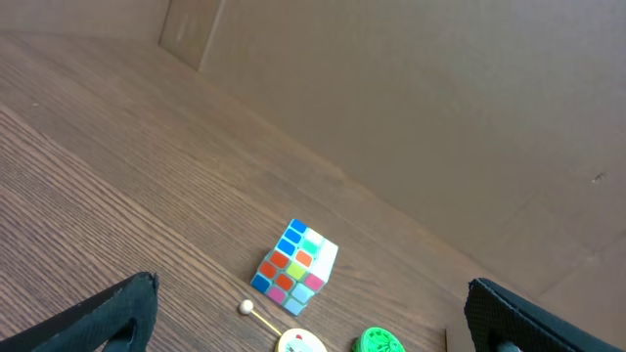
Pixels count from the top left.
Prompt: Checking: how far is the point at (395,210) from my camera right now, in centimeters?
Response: Approx. 61.9 centimeters.

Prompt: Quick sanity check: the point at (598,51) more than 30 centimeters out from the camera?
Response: Yep.

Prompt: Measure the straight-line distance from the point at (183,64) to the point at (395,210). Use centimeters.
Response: Approx. 52.7 centimeters.

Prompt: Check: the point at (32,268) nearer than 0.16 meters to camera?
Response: Nope.

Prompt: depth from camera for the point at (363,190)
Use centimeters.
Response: Approx. 61.7 centimeters.

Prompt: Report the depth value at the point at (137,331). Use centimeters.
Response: Approx. 8.5 centimeters.

